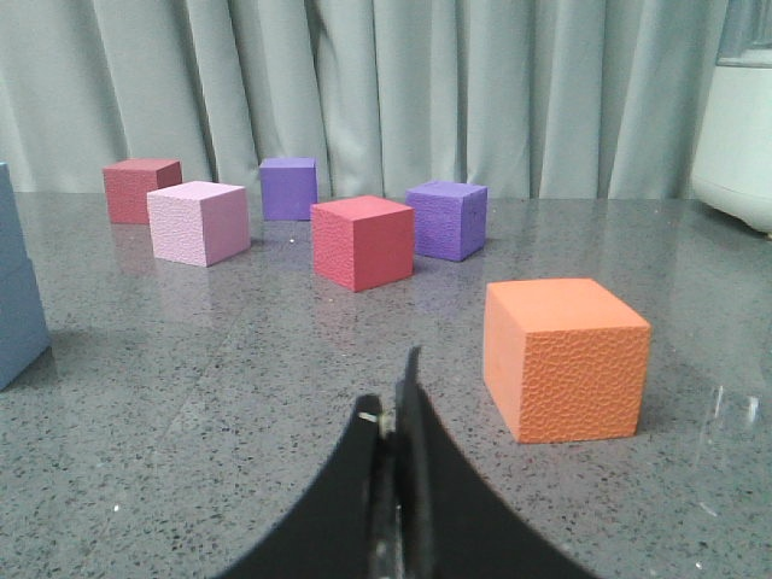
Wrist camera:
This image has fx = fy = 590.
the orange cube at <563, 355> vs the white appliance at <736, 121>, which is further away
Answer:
white appliance
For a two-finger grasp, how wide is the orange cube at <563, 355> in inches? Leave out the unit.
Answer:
3.3
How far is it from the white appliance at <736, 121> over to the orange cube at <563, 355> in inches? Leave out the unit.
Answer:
18.2
